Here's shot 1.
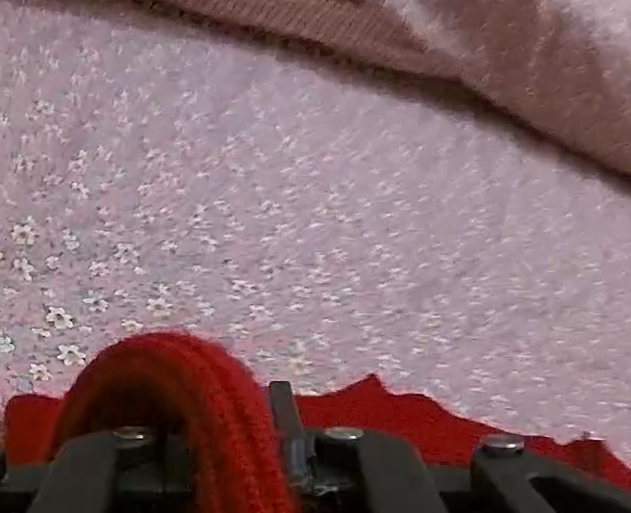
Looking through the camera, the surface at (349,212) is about 17 inches away.
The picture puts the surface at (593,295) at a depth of 20 inches.
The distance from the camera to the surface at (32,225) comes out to 12 inches.
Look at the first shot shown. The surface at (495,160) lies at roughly 23 inches from the camera.
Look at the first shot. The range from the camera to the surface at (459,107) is 24 inches.
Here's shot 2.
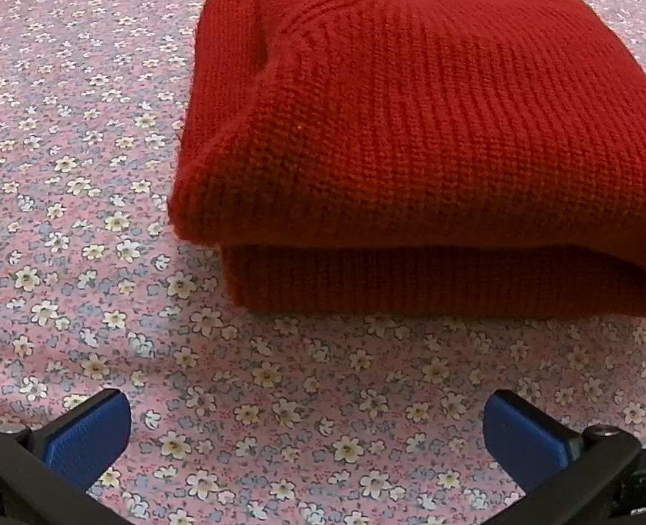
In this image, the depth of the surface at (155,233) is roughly 9 inches.
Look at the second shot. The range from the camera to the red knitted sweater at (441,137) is 6 inches.
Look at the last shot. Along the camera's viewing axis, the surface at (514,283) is 8 inches out.
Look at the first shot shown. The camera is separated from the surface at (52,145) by 14 inches.
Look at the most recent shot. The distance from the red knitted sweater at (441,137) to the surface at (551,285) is 3 inches.
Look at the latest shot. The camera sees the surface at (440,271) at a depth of 8 inches.
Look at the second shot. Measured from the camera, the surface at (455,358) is 9 inches away.
